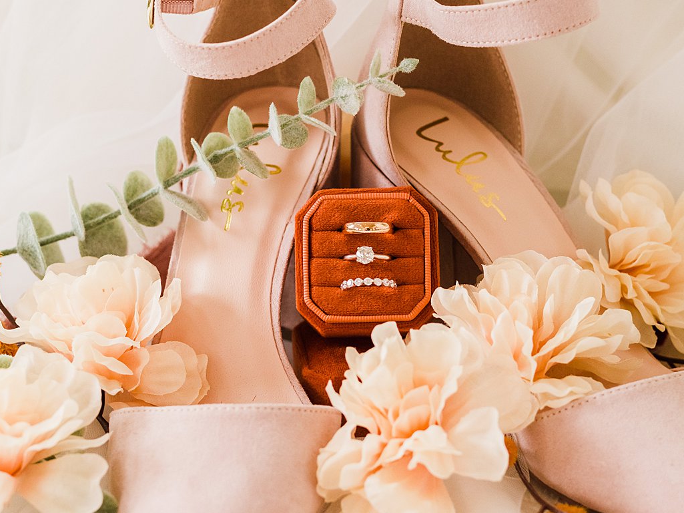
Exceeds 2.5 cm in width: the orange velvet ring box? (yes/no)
Yes.
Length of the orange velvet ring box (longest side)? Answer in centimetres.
~7.7 cm.
